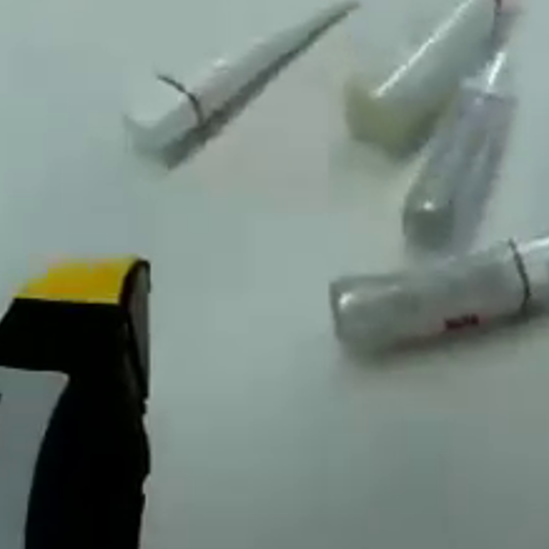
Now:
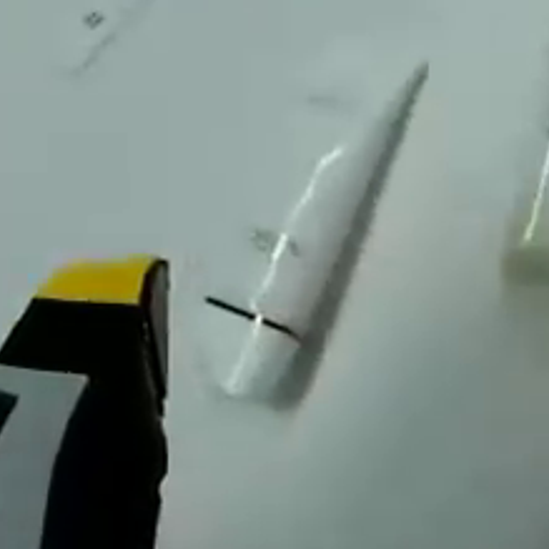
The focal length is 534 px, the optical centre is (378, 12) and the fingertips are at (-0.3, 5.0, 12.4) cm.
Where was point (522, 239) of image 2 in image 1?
[373, 94]
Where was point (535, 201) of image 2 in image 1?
[385, 69]
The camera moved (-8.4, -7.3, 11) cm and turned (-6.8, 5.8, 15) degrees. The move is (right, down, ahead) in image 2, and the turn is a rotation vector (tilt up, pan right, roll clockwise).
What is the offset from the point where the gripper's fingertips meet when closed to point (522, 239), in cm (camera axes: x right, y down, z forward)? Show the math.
Match in image 1: (373, 94)
Lens distortion: too large to triangulate
Depth by eye ≈ 17.5 cm
Right of the camera ≈ 5.2 cm
Down from the camera ≈ 8.2 cm
From the fingertips = (right, down, depth) − fingertips = (5.2, 8.2, 17.5) − (-0.3, 5.0, 12.4) = (5.5, 3.2, 5.1) cm
If I closed now, would that point be between the fingertips? no
